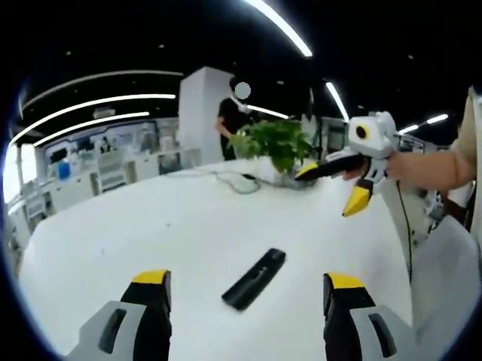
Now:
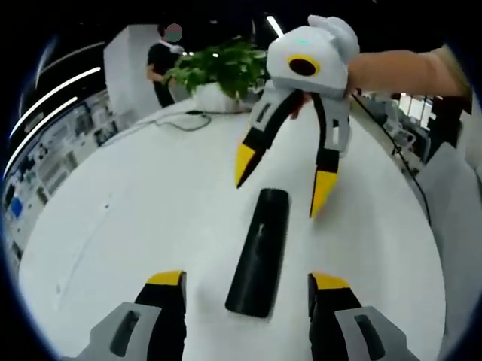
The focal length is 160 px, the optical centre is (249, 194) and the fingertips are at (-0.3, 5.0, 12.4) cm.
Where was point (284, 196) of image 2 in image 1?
[283, 256]
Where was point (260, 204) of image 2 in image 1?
[267, 255]
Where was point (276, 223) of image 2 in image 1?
[272, 269]
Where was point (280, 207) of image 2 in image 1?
[278, 261]
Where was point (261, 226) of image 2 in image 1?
[264, 268]
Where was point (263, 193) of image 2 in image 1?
[272, 251]
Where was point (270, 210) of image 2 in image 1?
[271, 260]
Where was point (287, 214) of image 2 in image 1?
[281, 266]
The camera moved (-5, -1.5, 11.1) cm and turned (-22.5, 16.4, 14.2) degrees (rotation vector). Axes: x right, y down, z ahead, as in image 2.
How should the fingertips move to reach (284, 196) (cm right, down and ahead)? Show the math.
Same point in image 1: (283, 256)
Lens distortion: too large to triangulate
Estimated depth ≈ 20.2 cm
Right of the camera = (x − centre x) × depth ÷ focal length = (284 − 249) × 20.2 ÷ 160 = 4.4 cm
Down from the camera = (y − centre y) × depth ÷ focal length = (196 − 194) × 20.2 ÷ 160 = 0.3 cm
From the fingertips = (right, down, depth) − fingertips = (4.4, 0.3, 20.2) − (-0.3, 5.0, 12.4) = (4.7, -4.7, 7.8) cm
Would closing now pinch that exact spot? no
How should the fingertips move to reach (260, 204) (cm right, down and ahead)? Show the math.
Same point in image 1: (267, 255)
Lens distortion: too large to triangulate
Estimated depth ≈ 19.3 cm
Right of the camera = (x − centre x) × depth ÷ focal length = (260 − 249) × 19.3 ÷ 160 = 1.3 cm
Down from the camera = (y − centre y) × depth ÷ focal length = (204 − 194) × 19.3 ÷ 160 = 1.2 cm
From the fingertips = (right, down, depth) − fingertips = (1.3, 1.2, 19.3) − (-0.3, 5.0, 12.4) = (1.6, -3.8, 6.9) cm
Would closing now pinch that exact spot? no
